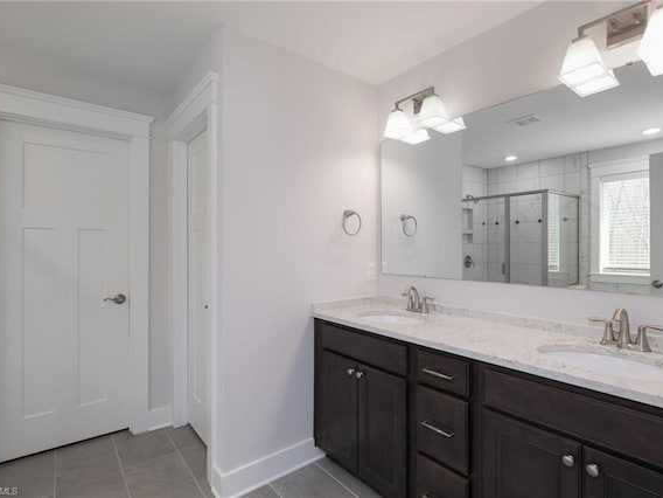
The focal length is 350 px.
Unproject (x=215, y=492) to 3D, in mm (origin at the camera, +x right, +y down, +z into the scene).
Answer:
(-588, 1237, 1813)

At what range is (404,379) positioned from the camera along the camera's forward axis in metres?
1.57

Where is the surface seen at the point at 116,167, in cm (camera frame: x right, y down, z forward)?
(-146, -55, 245)

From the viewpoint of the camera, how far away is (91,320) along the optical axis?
2368 mm

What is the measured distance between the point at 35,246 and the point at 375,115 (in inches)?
90.7

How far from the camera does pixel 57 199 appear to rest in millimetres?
2263

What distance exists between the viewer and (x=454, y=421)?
1355 mm

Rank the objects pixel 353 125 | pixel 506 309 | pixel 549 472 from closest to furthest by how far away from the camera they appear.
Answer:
1. pixel 549 472
2. pixel 506 309
3. pixel 353 125

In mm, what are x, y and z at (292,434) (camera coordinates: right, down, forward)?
(-221, 1058, 2025)

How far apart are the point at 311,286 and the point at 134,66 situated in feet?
5.67

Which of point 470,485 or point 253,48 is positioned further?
point 253,48

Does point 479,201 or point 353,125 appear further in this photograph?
point 353,125

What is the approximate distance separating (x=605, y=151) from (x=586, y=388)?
1.03m

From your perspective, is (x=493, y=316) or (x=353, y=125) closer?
(x=493, y=316)

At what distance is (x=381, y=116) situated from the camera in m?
2.45

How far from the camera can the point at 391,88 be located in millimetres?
2356

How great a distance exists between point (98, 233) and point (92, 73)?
101 centimetres

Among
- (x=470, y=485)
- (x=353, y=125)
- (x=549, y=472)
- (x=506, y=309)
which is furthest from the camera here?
(x=353, y=125)

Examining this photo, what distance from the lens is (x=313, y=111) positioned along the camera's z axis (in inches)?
83.8

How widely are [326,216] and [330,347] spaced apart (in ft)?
2.56

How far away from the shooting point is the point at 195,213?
2.44 m

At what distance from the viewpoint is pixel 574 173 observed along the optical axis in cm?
155

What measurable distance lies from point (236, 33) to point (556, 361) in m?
2.04
